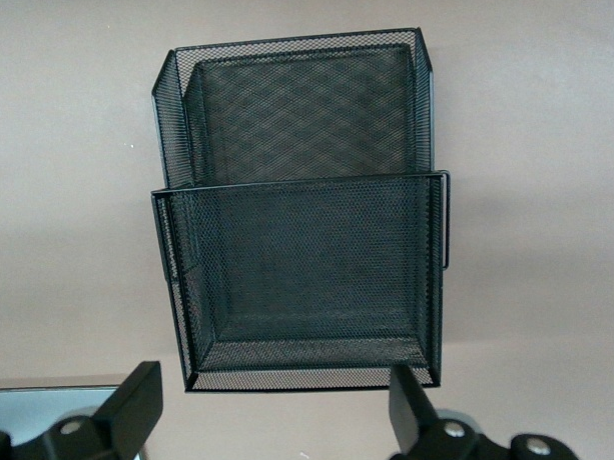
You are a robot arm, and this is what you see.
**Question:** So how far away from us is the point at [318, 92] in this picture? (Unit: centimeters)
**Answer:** It's about 45.1 cm away.

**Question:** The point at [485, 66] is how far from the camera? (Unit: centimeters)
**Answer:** Depth: 43.5 cm.

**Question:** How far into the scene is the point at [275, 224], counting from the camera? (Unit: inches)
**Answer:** Roughly 19.1 in from the viewpoint.

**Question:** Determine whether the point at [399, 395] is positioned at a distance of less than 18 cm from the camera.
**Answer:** yes

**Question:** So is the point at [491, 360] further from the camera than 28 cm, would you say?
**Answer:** yes

